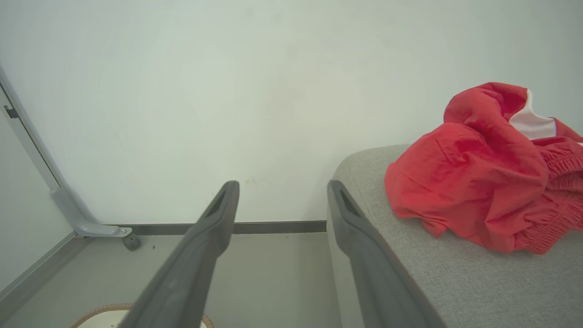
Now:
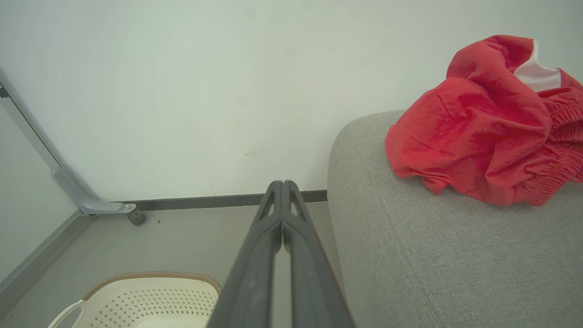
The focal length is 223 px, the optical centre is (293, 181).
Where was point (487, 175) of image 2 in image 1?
[487, 222]
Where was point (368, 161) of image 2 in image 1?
[367, 198]
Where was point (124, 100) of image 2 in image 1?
[129, 127]
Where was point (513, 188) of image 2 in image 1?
[513, 236]
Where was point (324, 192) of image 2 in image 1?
[323, 223]
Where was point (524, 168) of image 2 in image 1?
[524, 216]
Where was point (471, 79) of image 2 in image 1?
[467, 124]
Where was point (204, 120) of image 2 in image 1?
[207, 148]
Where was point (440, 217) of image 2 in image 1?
[440, 262]
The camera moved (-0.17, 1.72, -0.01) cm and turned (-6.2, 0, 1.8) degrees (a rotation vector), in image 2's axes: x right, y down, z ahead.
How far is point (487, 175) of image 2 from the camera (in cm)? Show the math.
In image 1: (487, 222)
Lens distortion: too large to triangulate
Depth by eye ≈ 21.3 cm
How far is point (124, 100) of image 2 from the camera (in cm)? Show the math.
In image 1: (129, 127)
Lens distortion: small
With the camera's turn undone = (129, 127) rotated by (6.2, 0, -1.8) degrees = (122, 106)
Parallax in y = 106 − 100 = 6 px, too small to triangulate
Depth by eye ≈ 58.9 cm
